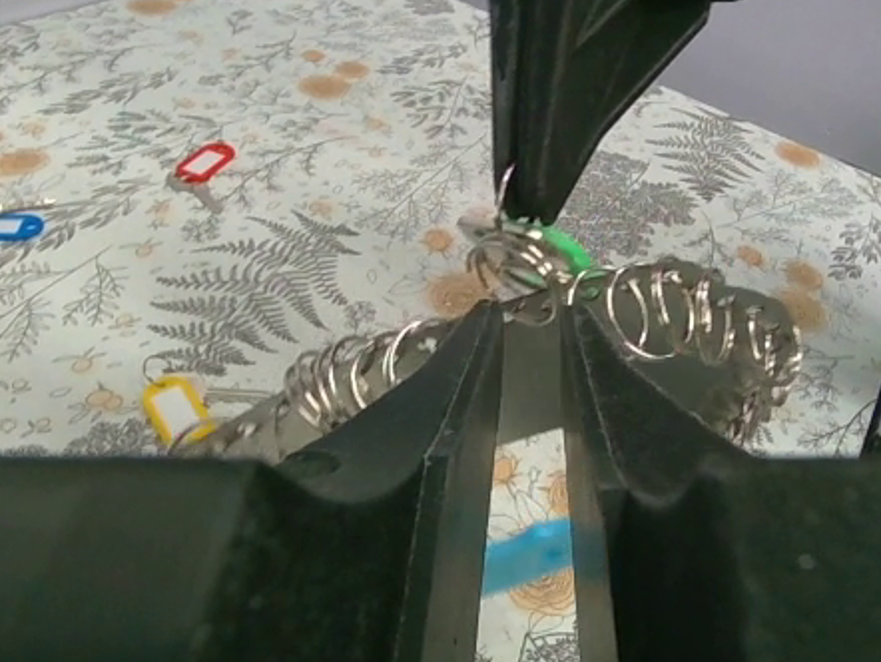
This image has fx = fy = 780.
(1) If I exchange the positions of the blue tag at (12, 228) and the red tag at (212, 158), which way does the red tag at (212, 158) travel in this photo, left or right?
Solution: Left.
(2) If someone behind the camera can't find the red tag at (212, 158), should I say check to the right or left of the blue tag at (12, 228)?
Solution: Right.
